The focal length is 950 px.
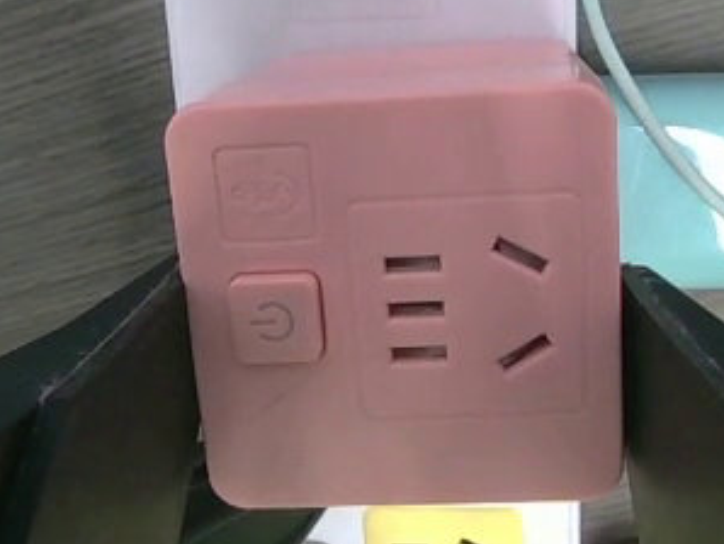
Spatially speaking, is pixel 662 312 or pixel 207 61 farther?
pixel 207 61

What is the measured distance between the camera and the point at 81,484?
97mm

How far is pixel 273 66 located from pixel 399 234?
0.165 ft

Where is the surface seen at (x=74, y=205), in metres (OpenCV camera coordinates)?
(-0.068, -0.016, 0.229)

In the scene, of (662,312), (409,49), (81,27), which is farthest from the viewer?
(81,27)

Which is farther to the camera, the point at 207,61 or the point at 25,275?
the point at 25,275

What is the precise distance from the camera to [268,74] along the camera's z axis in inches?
5.99

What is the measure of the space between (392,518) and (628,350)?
0.09 metres

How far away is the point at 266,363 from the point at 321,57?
0.06 meters

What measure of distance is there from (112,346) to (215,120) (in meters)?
0.03

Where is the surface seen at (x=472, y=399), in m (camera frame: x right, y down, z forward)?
(0.015, 0.017, 0.130)

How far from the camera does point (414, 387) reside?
13.0cm

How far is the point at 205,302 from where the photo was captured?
0.431 ft

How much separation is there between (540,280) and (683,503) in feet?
0.11

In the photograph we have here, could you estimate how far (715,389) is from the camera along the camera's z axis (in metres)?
0.10

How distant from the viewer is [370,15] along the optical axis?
6.82 inches

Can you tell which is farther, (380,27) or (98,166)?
(98,166)

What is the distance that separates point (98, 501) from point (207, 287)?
3.6cm

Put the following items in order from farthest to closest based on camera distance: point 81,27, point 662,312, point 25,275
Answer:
point 25,275 → point 81,27 → point 662,312

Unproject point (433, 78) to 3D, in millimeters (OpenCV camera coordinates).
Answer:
(10, -27, 129)

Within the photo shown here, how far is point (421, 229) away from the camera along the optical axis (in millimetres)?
124

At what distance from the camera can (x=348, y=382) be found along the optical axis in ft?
0.43

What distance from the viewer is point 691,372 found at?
104 millimetres
